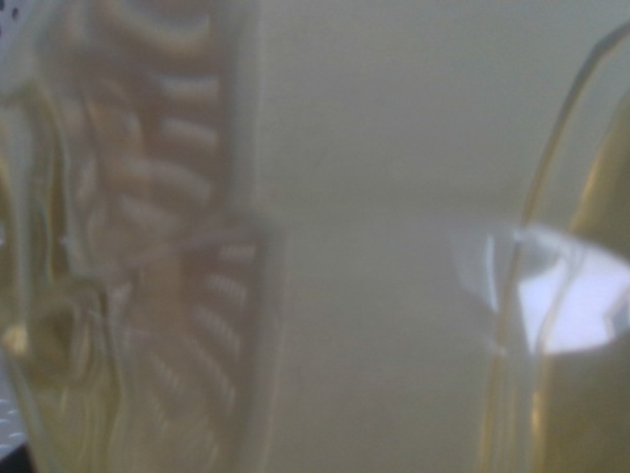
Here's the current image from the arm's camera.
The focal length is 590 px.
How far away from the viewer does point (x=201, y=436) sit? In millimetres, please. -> I'd estimate 177 mm.
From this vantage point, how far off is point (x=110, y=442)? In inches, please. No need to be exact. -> 4 in from the camera.
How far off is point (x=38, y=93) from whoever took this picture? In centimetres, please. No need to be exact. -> Around 23 cm.
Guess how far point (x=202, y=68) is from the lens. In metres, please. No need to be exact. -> Around 0.22 m.
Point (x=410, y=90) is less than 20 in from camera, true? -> yes
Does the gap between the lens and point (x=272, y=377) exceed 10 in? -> no
